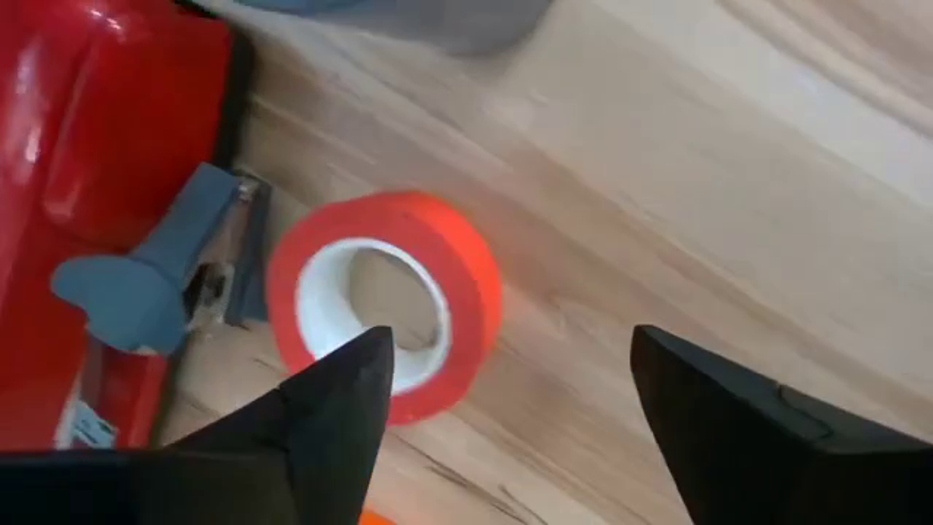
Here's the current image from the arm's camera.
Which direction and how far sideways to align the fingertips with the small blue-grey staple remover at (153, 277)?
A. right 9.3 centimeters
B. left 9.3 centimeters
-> B.
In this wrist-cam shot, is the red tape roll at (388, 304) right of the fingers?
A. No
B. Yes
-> A.
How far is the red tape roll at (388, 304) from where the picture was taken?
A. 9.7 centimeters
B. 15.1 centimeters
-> B.
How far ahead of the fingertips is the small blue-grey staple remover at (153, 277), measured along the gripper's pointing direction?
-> 1.4 centimeters
